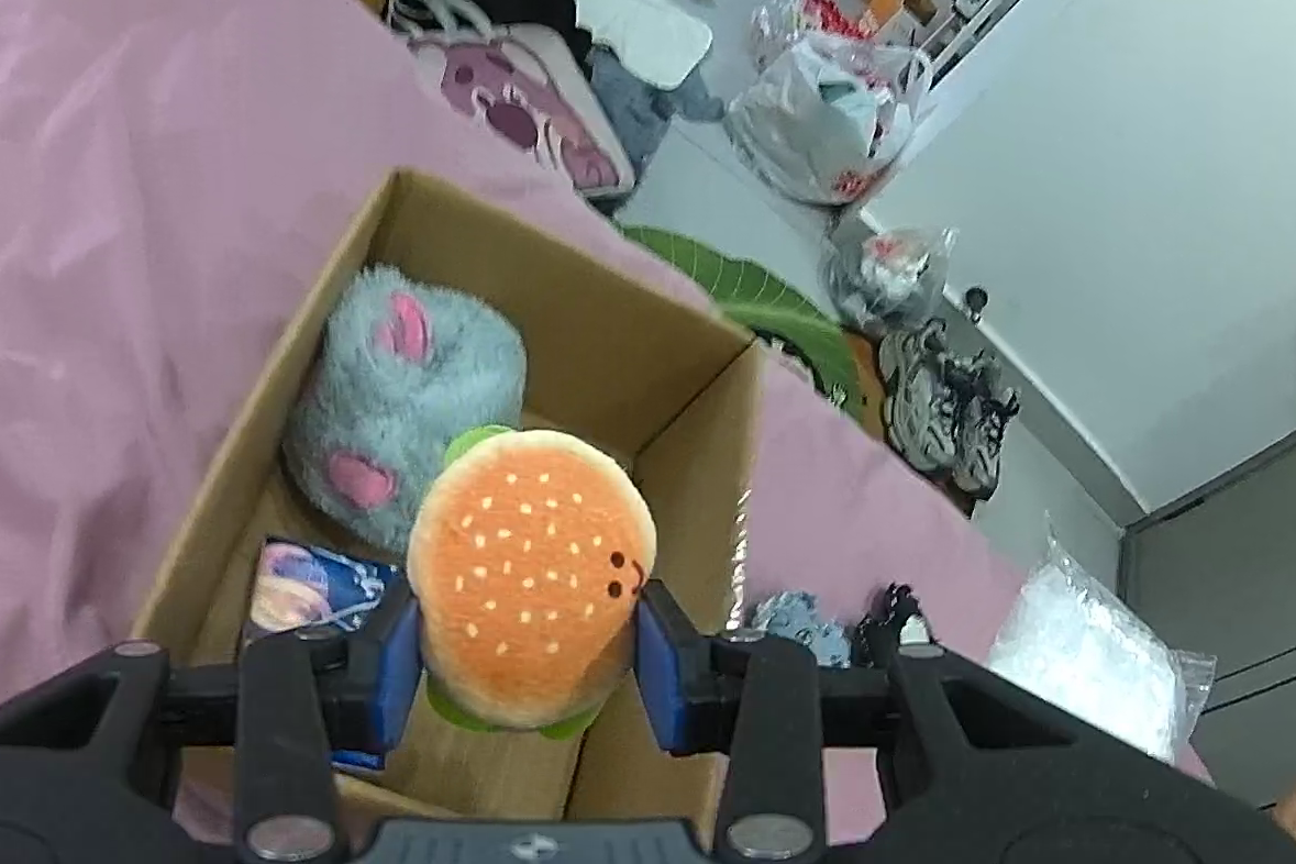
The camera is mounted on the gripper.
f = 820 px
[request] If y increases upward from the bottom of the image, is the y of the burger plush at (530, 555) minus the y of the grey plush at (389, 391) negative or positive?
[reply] Negative
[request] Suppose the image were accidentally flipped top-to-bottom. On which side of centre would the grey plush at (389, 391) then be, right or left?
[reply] Left
